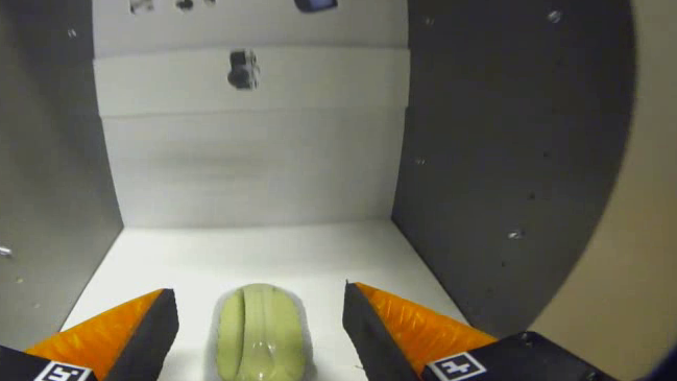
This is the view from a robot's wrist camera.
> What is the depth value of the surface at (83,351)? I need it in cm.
7.7 centimeters
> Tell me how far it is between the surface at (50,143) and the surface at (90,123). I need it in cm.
7.8 centimeters
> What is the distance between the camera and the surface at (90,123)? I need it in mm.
267 millimeters
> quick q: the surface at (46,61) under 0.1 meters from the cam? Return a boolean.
false
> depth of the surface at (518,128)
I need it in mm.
207 millimeters
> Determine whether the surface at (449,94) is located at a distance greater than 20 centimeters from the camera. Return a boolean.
true
